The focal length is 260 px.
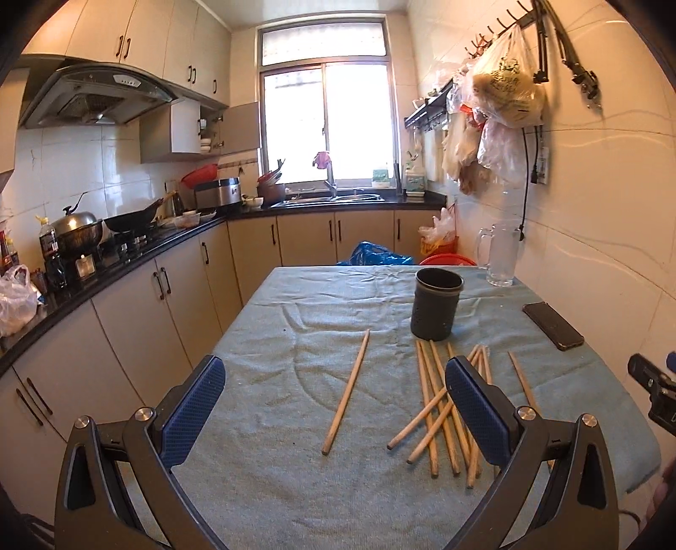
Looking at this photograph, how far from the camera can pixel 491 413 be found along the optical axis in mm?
67

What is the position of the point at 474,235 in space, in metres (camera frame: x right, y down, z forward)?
(0.672, -0.225, 1.126)

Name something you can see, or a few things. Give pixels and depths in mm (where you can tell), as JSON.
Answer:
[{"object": "glass jug", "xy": [501, 254]}, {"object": "black phone", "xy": [552, 326], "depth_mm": 380}, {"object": "grey-blue cloth", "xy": [262, 474], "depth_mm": 203}, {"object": "dark cylindrical holder", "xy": [435, 305], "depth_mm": 379}]

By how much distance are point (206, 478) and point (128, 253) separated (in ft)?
3.518

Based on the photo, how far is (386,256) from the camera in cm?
102.8

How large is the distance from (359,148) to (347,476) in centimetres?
217.8

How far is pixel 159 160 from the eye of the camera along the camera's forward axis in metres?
1.346

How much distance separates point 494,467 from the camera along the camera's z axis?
18.2cm

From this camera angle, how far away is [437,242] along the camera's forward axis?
52.16 inches

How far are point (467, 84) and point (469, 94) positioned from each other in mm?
35

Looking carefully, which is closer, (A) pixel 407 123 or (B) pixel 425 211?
(B) pixel 425 211

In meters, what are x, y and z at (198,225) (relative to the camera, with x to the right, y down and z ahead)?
(-0.771, -0.316, 1.290)

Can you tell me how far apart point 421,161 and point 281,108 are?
1261 millimetres

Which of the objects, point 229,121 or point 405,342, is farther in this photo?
point 229,121

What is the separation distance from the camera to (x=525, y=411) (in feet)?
0.202

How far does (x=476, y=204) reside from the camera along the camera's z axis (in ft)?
3.505

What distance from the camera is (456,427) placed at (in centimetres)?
24.1

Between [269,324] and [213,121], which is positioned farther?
[213,121]
